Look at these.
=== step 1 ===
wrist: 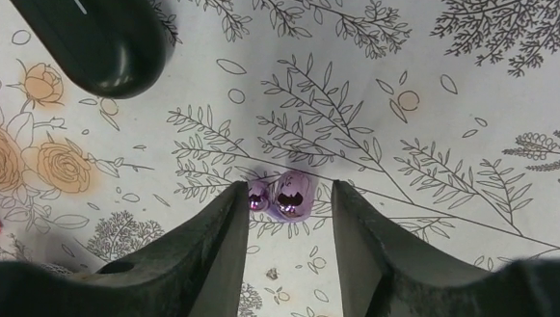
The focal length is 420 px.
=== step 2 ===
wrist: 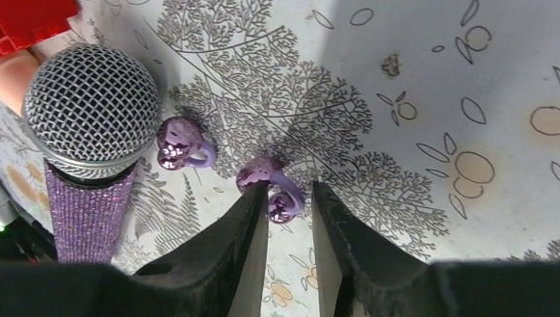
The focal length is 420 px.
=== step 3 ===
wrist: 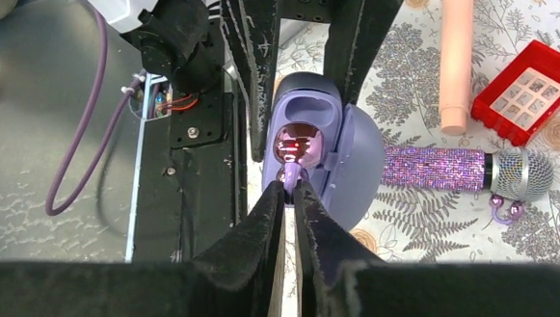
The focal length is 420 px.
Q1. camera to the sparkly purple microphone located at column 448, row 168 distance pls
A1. 38.5 centimetres from the camera.

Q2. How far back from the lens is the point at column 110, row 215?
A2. It's roughly 51.2 centimetres from the lens.

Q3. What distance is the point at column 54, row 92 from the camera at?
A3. Roughly 62.6 centimetres from the viewpoint.

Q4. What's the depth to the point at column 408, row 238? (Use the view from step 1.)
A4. Close to 9.2 centimetres.

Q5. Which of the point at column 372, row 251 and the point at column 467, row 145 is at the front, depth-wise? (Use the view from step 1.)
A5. The point at column 372, row 251 is in front.

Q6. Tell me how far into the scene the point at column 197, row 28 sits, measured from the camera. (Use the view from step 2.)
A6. Its depth is about 14.8 centimetres.

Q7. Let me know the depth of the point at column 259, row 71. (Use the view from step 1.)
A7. It's roughly 14.9 centimetres from the lens.

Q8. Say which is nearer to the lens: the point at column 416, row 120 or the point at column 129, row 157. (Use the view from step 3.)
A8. The point at column 416, row 120, I think.

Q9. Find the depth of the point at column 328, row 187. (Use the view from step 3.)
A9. 15.9 centimetres from the camera.

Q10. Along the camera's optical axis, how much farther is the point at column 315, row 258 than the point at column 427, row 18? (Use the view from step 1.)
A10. by 5.6 centimetres

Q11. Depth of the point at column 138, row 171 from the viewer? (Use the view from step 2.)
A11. Close to 23.6 centimetres.

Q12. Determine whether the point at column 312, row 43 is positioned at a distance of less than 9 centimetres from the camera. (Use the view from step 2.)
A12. no

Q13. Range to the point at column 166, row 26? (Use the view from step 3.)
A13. It's 42.8 centimetres away.

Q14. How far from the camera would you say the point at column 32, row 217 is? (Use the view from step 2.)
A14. The depth is 44.7 centimetres.

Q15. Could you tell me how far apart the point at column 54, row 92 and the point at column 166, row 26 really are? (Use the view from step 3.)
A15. roughly 29.8 centimetres

